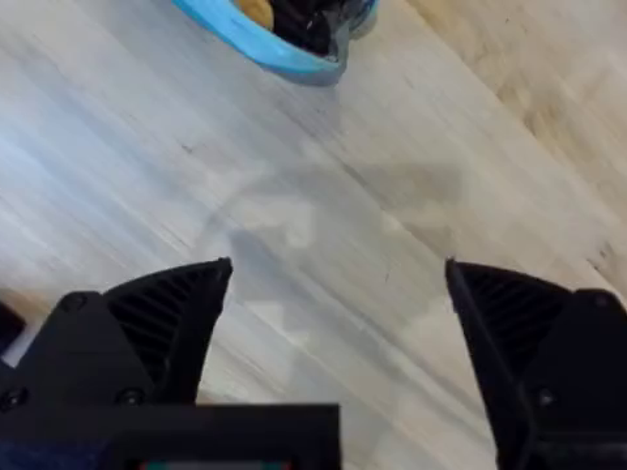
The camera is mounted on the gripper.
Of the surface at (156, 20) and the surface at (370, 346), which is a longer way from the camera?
the surface at (370, 346)
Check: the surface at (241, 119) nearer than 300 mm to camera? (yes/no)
no
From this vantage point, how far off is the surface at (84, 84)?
around 384 mm
